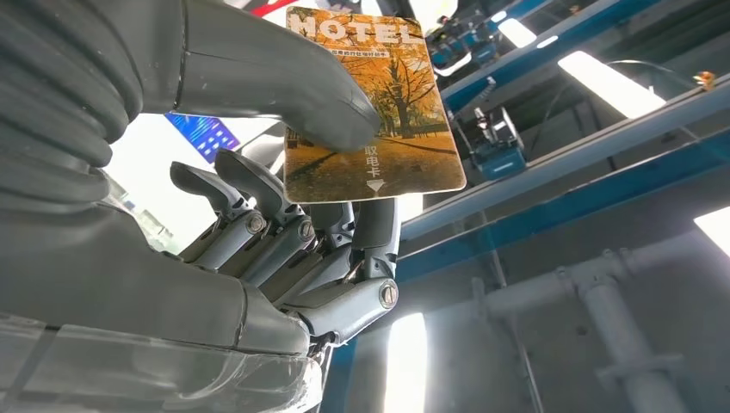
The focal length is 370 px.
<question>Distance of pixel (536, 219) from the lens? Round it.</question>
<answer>2.2 meters.</answer>
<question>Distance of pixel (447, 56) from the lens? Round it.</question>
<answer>2.2 meters.</answer>
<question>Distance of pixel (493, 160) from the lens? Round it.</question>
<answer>2.3 meters.</answer>
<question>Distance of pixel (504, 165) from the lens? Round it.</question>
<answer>2.3 meters.</answer>
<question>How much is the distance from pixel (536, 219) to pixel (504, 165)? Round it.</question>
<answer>0.4 meters.</answer>
